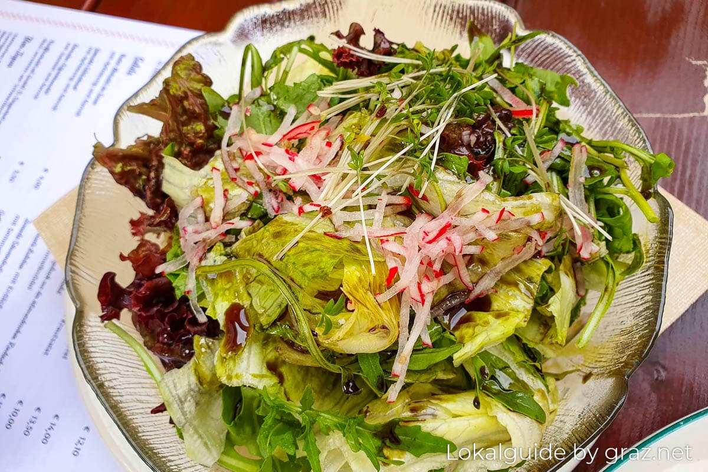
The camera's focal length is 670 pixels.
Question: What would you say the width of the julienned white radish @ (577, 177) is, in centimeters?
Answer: Roughly 0.6 centimeters.

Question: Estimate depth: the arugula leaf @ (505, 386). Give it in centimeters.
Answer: Roughly 28.1 centimeters.

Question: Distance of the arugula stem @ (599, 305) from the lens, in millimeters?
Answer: Roughly 297 millimeters.

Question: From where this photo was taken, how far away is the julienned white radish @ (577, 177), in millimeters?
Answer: Roughly 292 millimeters.

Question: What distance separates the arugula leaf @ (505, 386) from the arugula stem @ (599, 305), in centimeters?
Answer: Roughly 5.7 centimeters.

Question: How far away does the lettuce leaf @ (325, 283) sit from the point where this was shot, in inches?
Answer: Roughly 10.1 inches.

